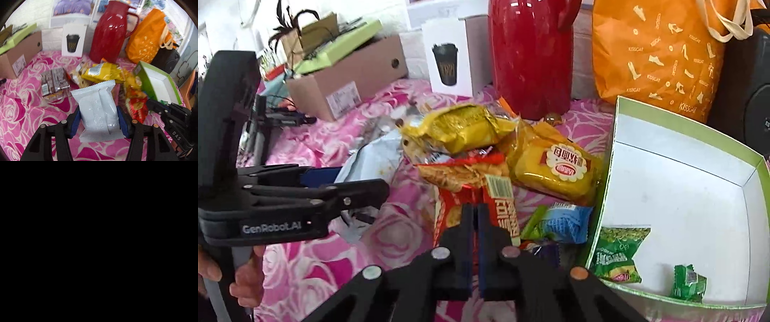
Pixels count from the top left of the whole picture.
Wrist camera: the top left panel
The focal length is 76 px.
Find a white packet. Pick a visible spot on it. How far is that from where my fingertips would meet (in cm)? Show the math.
Where the fingertips would meet: at (99, 106), depth ~ 13.1 cm
White packet: at (97, 106), depth ~ 10.1 cm
Ahead = object depth - fingertip depth = 10.1 - 13.1 = -3.0 cm
Right of the fingertips ~ -0.2 cm
Down from the fingertips ~ -0.8 cm
Straight-line distance = sqrt(ahead**2 + right**2 + down**2) = sqrt((-3.0)**2 + (-0.2)**2 + (-0.8)**2) = 3.1 cm
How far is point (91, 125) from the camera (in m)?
0.096
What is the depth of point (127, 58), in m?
0.407
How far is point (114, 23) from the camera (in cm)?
20.0
